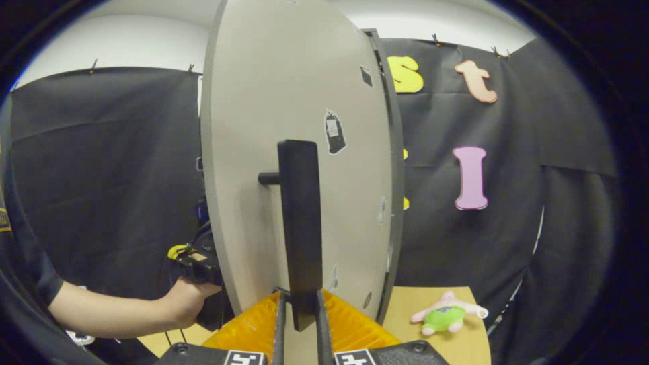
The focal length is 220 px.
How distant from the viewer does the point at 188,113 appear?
1.071m

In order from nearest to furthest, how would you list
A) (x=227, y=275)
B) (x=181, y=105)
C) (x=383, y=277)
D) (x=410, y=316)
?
(x=227, y=275) < (x=383, y=277) < (x=410, y=316) < (x=181, y=105)

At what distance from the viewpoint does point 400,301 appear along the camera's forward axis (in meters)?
0.654

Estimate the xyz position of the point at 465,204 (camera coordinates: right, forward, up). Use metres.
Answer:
(0.632, 0.817, -0.082)

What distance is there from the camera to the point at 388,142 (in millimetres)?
383

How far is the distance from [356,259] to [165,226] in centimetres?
104.2

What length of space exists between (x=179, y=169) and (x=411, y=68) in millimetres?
1387

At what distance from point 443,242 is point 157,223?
1375mm

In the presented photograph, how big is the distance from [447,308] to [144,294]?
1.380 metres

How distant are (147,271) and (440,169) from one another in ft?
5.018

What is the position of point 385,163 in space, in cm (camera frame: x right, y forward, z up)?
(10.4, 36.3, 3.8)

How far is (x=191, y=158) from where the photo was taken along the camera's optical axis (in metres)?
1.078

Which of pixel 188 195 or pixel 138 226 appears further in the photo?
pixel 188 195

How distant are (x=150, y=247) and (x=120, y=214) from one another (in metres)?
0.267

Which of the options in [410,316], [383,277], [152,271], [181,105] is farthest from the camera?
[181,105]

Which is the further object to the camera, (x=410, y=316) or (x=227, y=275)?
(x=410, y=316)

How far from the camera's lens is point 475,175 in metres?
0.805

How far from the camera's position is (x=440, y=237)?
84.2 cm

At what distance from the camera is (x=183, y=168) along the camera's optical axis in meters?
1.021

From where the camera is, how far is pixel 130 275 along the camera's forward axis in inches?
27.33

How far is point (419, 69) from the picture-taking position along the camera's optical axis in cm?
91.0

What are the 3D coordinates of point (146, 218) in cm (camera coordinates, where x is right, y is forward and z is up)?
(-86.2, 78.0, -16.6)

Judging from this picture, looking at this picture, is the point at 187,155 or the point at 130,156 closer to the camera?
the point at 130,156
